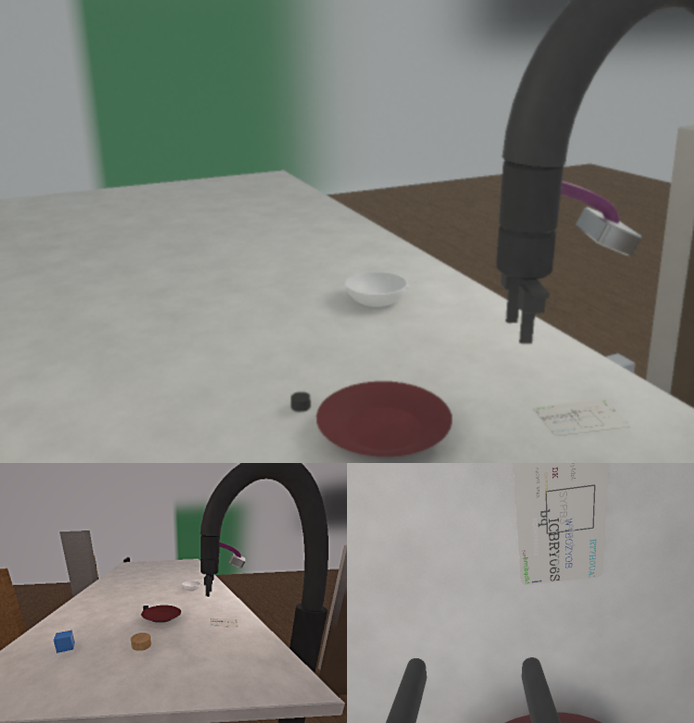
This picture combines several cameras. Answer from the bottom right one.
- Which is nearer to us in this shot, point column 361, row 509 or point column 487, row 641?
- Point column 361, row 509
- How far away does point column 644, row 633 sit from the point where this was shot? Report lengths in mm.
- 222 mm
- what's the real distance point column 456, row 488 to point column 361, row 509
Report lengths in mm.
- 61 mm
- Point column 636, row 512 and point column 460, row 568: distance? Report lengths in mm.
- 114 mm
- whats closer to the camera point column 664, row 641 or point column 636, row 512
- Point column 636, row 512
